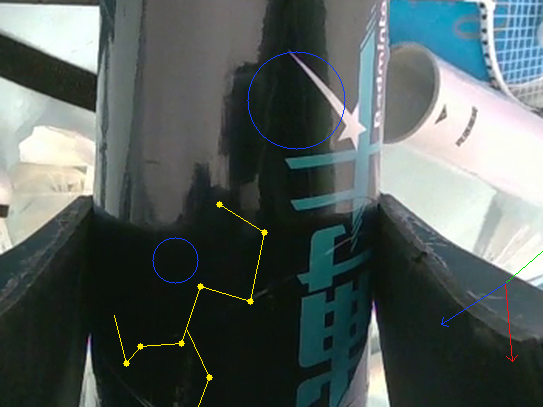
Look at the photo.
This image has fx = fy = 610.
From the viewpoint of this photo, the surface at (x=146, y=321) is 11.7cm away.
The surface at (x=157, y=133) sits 11.3cm from the camera.
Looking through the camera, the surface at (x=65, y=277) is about 10.9cm away.
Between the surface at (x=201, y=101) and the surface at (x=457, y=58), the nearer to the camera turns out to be the surface at (x=201, y=101).
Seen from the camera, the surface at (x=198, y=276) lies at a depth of 11.4cm.
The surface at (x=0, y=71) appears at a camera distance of 27.2cm.
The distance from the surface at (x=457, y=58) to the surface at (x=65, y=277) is 38.5cm.
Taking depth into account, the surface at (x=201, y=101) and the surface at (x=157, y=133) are 1.1cm apart.
